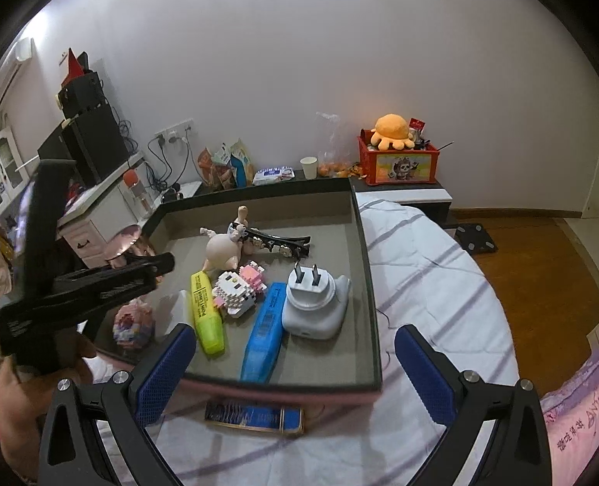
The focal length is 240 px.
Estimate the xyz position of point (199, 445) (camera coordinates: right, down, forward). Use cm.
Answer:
(-8.1, 16.4, 12.8)

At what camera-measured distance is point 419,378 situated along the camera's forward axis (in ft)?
0.255

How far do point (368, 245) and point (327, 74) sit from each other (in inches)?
37.39

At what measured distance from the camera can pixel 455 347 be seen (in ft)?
0.520

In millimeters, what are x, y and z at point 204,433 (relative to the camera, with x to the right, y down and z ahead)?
(-78, 155, 137)

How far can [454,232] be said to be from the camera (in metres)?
0.946

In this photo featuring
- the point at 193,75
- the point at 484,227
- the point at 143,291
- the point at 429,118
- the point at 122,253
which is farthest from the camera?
the point at 484,227

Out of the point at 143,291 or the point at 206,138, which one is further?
the point at 206,138

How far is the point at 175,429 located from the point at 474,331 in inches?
11.20

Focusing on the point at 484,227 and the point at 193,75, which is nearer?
the point at 193,75

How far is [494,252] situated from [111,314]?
1648mm

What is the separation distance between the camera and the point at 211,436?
0.445ft

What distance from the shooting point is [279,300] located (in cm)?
21.2

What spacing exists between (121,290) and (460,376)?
0.176m

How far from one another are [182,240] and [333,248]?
223 millimetres

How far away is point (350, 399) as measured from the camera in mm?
126

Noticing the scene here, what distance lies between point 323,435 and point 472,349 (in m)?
0.145

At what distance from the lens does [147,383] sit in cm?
5.9

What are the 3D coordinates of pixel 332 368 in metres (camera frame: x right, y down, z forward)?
(0.027, 0.100, 0.170)

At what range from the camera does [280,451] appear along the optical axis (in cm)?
12.4

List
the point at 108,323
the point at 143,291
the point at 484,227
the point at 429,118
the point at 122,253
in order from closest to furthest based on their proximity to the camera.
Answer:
the point at 143,291, the point at 122,253, the point at 108,323, the point at 429,118, the point at 484,227

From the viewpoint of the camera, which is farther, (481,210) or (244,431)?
(481,210)

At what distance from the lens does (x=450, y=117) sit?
0.910 meters
